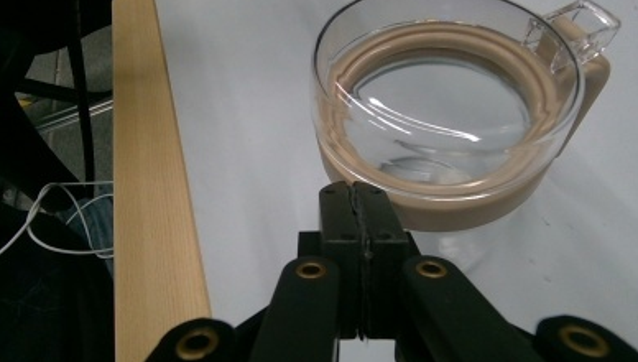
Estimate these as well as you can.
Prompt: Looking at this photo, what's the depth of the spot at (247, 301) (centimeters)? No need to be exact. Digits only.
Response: 19

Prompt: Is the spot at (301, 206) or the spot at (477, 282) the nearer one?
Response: spot at (477, 282)

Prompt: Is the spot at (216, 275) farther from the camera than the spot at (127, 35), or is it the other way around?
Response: spot at (127, 35)

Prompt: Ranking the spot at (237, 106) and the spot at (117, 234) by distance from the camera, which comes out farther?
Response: spot at (237, 106)

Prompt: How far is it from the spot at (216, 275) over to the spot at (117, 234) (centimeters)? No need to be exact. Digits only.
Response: 8

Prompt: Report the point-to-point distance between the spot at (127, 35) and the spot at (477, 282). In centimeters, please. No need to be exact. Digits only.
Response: 35

